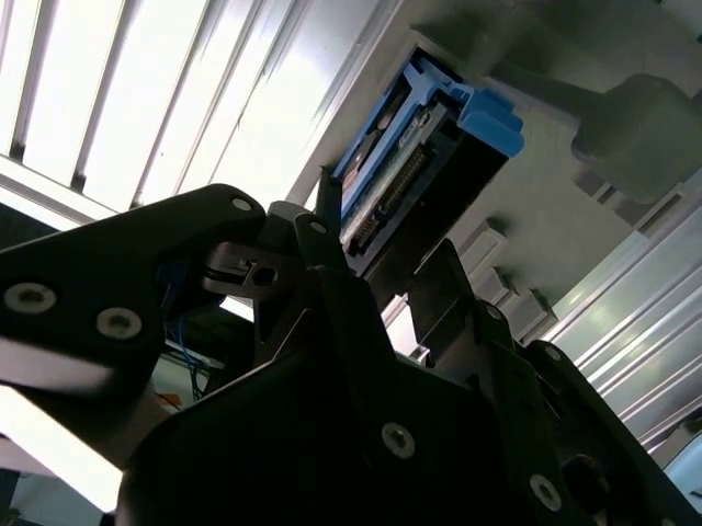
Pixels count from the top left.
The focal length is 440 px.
camera depth of the spot at pixel x=169, y=356	125.5cm
straight-line distance the spot at pixel x=105, y=228 to the spot at pixel x=258, y=285	3.9cm
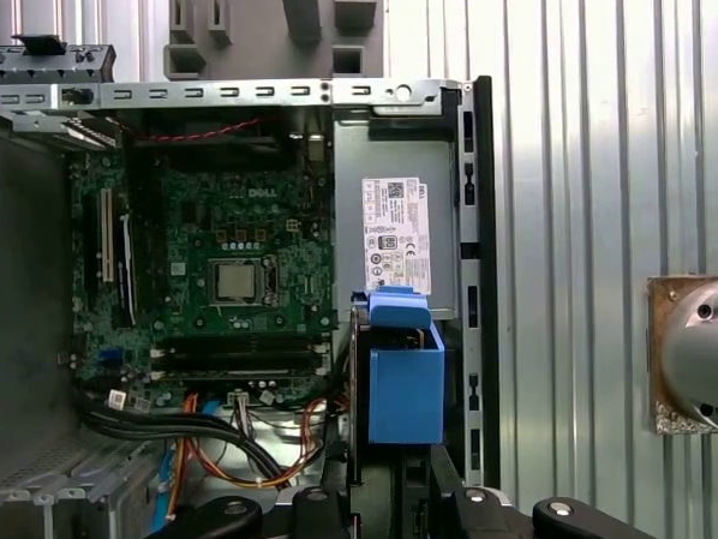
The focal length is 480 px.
camera depth of the spot at pixel x=149, y=113	30.0cm
straight-line distance the spot at pixel x=407, y=523 to the spot at pixel x=713, y=310	44.0cm
